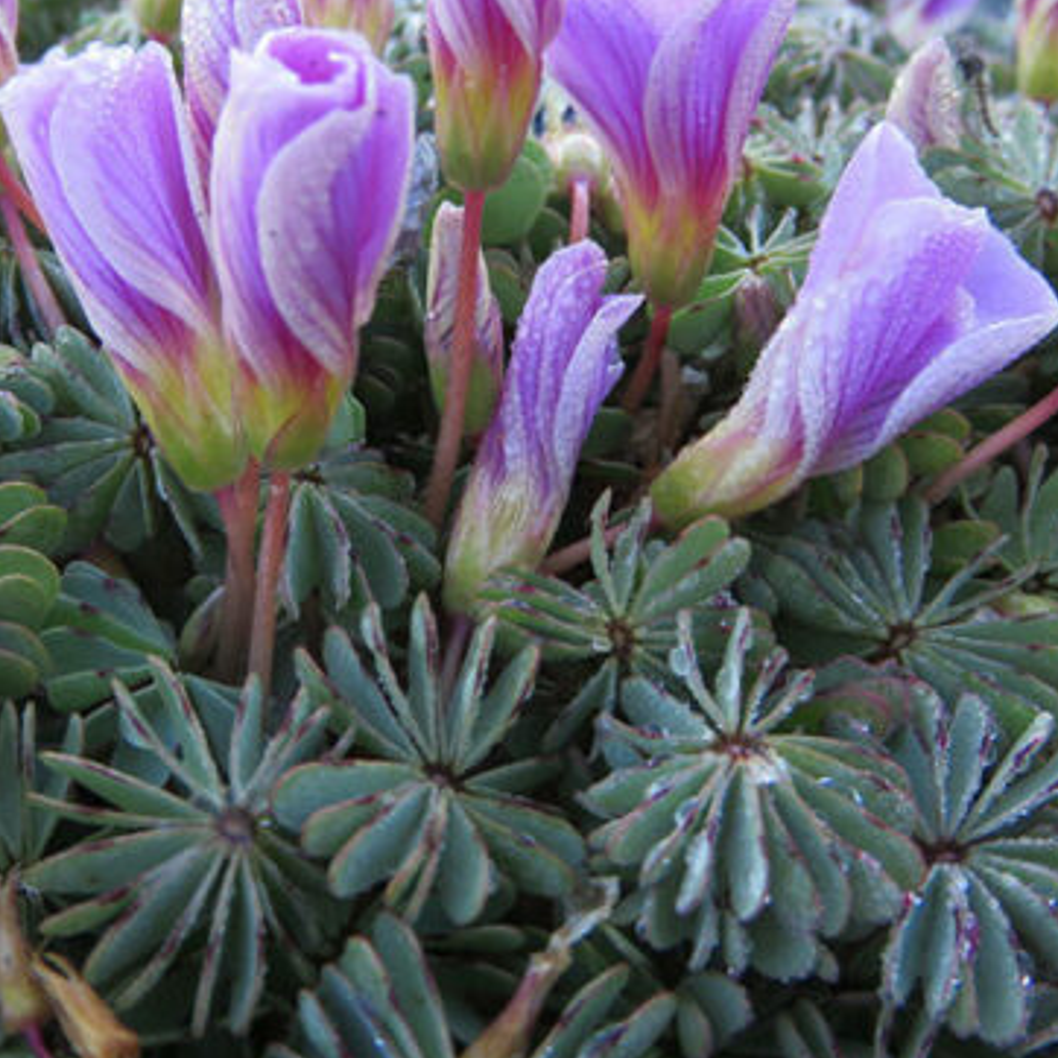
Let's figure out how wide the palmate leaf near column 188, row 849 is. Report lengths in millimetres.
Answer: about 20 millimetres
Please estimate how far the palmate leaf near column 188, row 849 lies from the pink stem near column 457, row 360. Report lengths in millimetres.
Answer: about 34 millimetres
